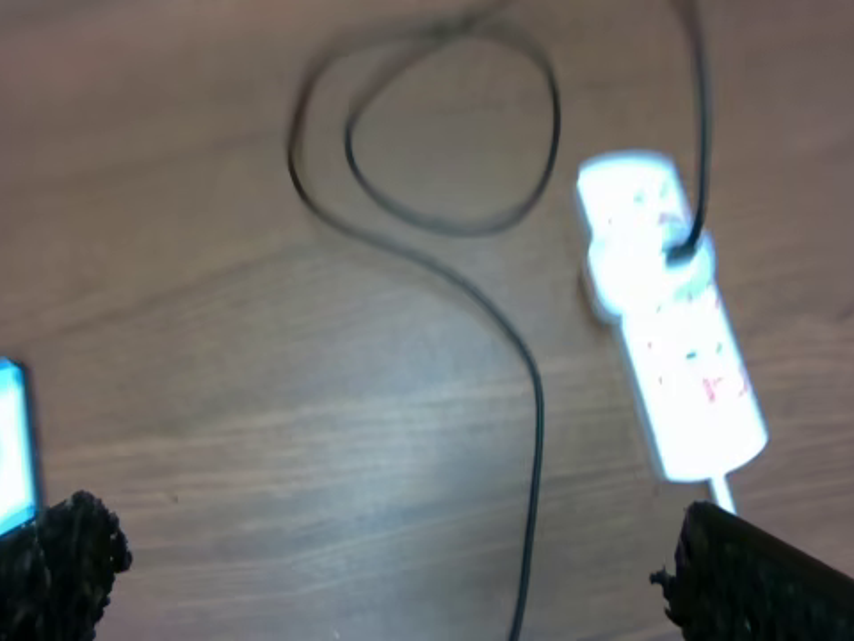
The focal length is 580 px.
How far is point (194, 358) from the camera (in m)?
0.402
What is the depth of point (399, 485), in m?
0.368
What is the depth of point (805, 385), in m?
0.357
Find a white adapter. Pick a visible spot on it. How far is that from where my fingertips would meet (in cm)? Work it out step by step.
Where the fingertips would meet: pixel (399, 529), depth ~ 9.5 cm
White adapter: pixel (657, 296), depth ~ 34.3 cm
Ahead = object depth - fingertip depth = 34.3 - 9.5 = 24.8 cm
Right of the fingertips ~ 15.3 cm
Down from the fingertips ~ -4.7 cm
Distance = sqrt(ahead**2 + right**2 + down**2) = sqrt(24.8**2 + 15.3**2 + (-4.7)**2) = 29.5 cm
